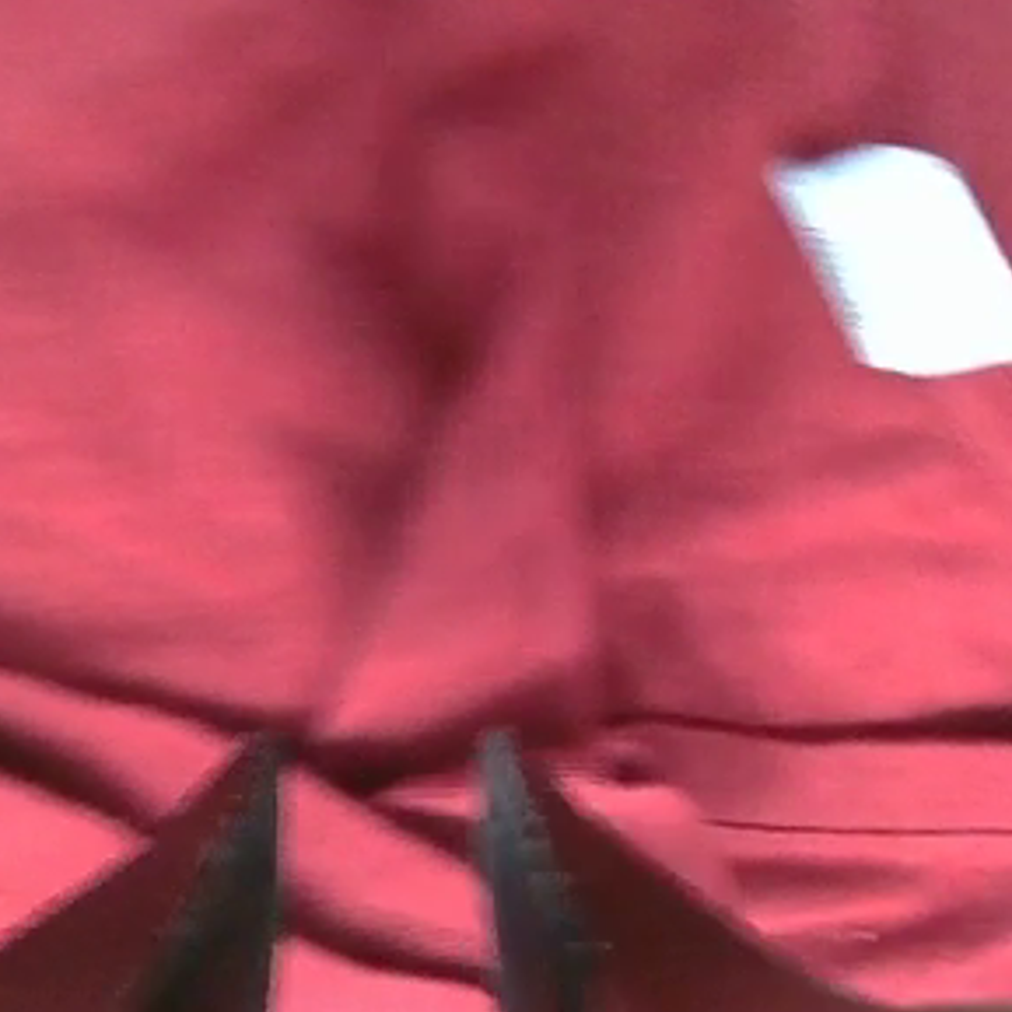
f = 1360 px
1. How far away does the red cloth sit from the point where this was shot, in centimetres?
14.3
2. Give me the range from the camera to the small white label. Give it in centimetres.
14.7
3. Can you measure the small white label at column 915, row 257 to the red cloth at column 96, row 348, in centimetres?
8.9
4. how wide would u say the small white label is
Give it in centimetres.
1.7
